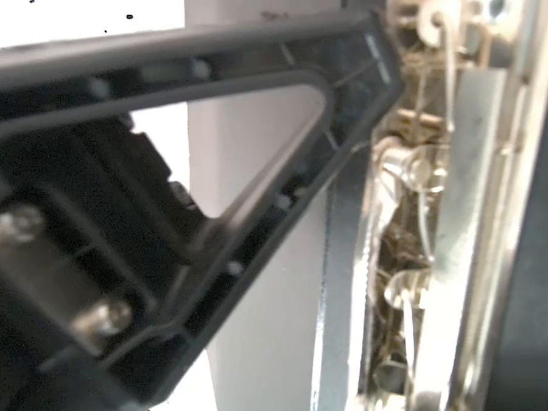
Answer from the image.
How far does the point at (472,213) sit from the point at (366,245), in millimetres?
roughly 28 mm

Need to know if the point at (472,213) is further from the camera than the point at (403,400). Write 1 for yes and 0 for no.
0

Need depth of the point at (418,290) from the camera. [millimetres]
roughly 77 mm

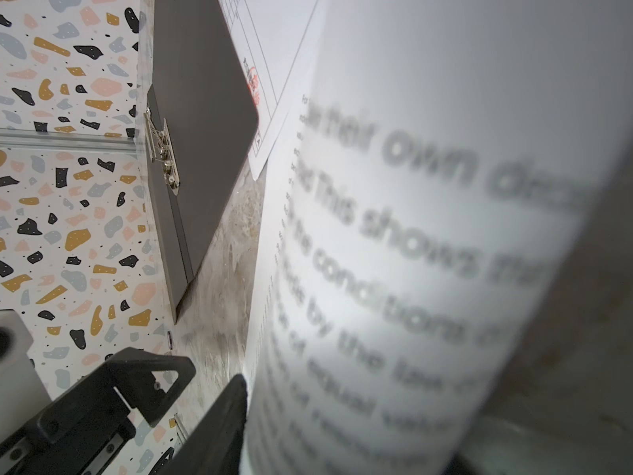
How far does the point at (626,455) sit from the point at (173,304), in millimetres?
roughly 484 mm

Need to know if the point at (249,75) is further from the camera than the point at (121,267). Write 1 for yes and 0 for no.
0

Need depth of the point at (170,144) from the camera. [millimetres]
roughly 338 mm

